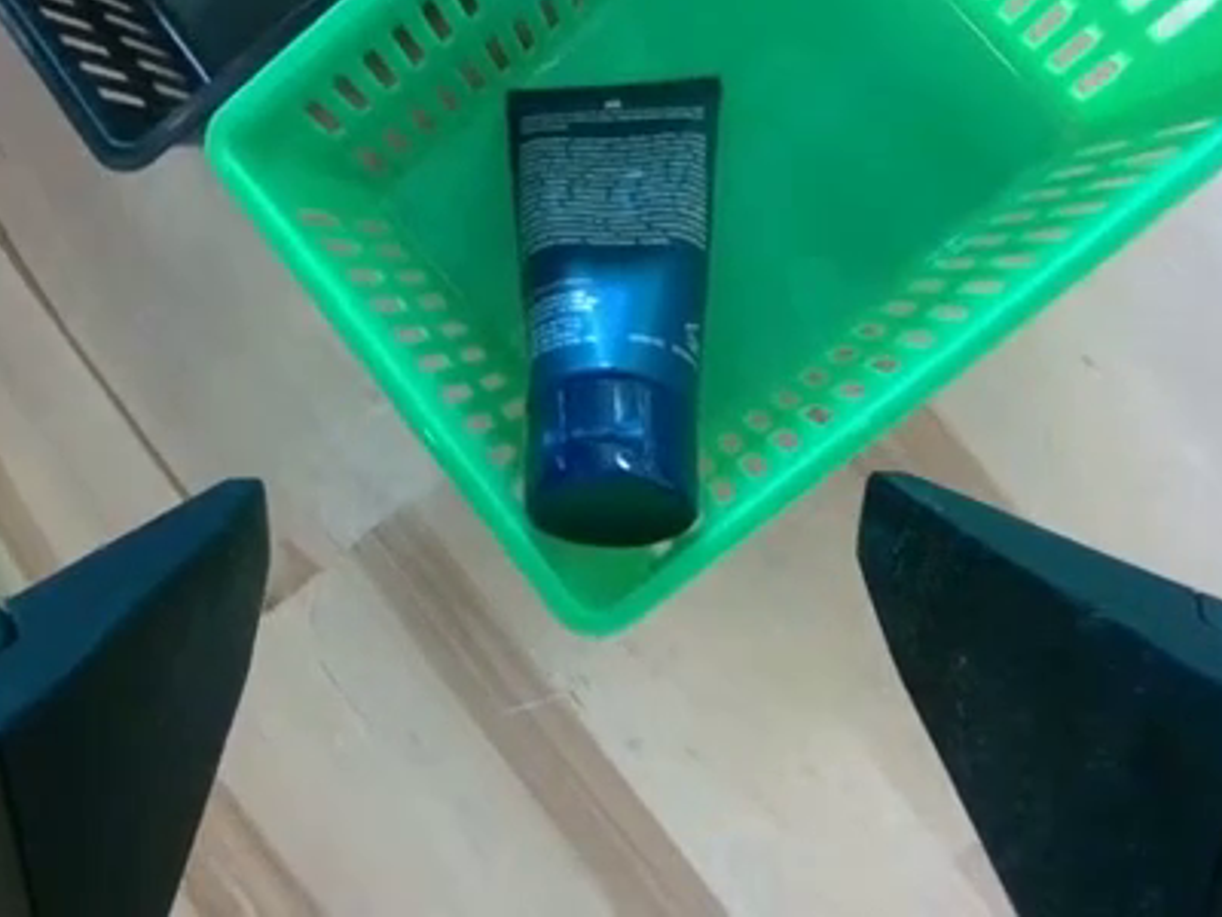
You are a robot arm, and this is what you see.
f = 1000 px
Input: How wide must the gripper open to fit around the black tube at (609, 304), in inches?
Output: 1.2 in, roughly.
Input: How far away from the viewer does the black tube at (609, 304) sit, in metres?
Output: 0.172 m.
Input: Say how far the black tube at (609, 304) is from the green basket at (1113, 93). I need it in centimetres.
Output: Somewhere around 10.7 cm.
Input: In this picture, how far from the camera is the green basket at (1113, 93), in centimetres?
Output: 18.7 cm from the camera.
